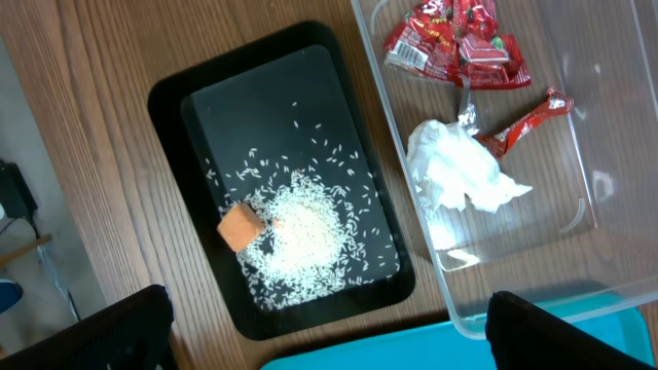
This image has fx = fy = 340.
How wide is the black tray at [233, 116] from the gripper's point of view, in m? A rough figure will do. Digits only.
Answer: 0.19
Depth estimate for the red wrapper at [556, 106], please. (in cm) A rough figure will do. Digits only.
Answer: 30
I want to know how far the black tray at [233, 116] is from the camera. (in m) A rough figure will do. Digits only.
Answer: 0.34
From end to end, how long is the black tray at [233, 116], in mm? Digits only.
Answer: 276
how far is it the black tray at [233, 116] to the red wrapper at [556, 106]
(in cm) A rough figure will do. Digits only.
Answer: 30
